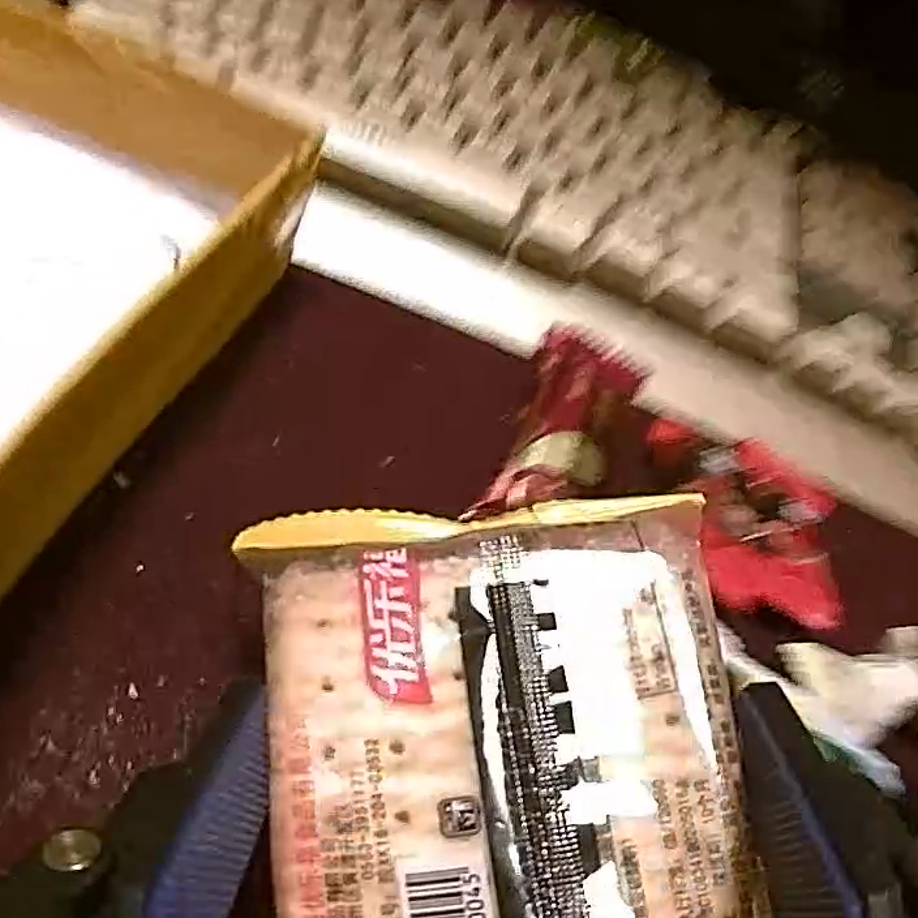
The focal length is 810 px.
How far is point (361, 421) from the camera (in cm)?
20.1
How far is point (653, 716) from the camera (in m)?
0.110
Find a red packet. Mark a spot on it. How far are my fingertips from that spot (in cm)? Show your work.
Where the fingertips would meet: pixel (499, 705), depth ≈ 13.1 cm
Red packet: pixel (586, 389), depth ≈ 22.7 cm
Ahead = object depth - fingertip depth = 22.7 - 13.1 = 9.6 cm
Right of the fingertips ≈ 2.4 cm
Down from the fingertips ≈ -6.5 cm
Distance = sqrt(ahead^2 + right^2 + down^2) = sqrt(9.6^2 + 2.4^2 + (-6.5)^2) = 11.8 cm
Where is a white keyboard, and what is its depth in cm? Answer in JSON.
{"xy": [535, 129], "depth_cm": 26.3}
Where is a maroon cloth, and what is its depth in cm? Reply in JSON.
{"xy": [107, 653], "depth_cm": 14.4}
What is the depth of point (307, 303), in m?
0.218
